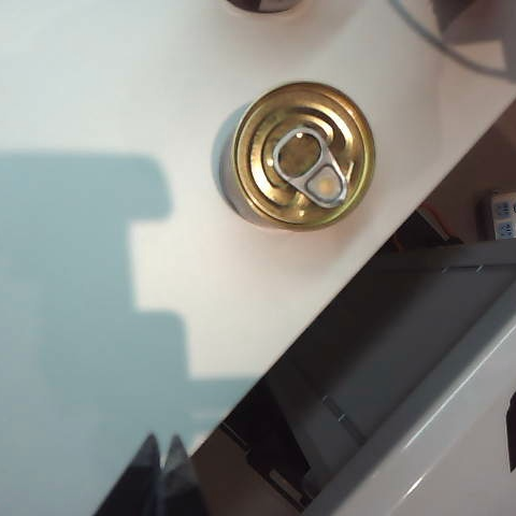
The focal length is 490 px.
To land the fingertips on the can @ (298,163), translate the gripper 1.6 inches right, 0.9 inches up and 4.4 inches forward.
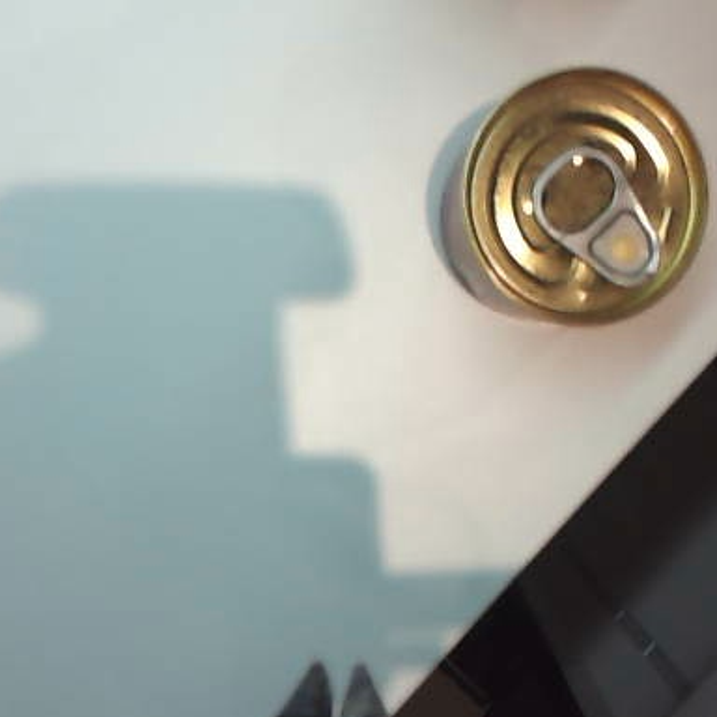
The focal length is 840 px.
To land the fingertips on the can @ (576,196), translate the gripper 1.7 inches right, 0.8 inches up and 4.5 inches forward.
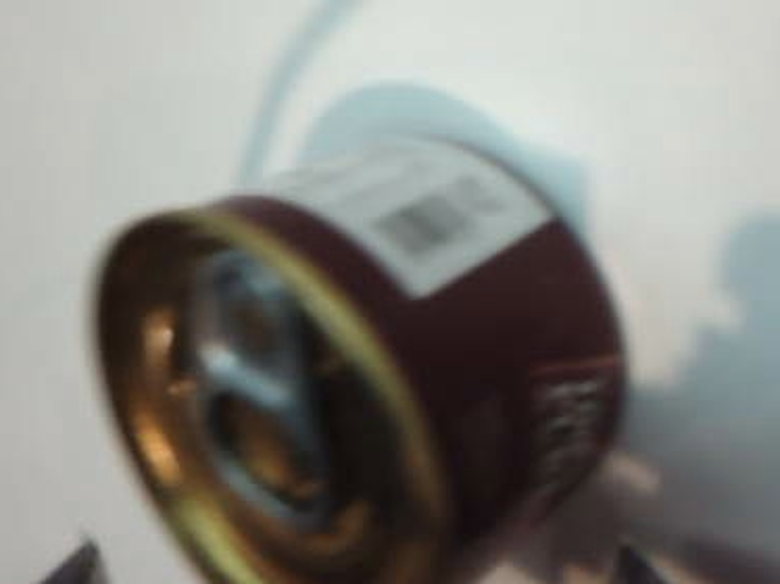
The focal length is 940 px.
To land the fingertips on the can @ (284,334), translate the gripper 0.3 inches left, 0.8 inches up and 0.6 inches forward.
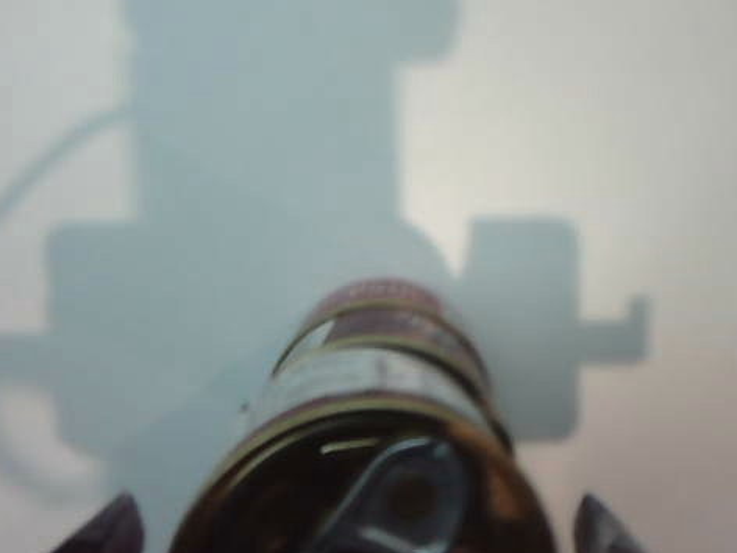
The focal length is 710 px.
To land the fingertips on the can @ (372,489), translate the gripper 0.1 inches right, 0.3 inches up and 0.0 inches back.
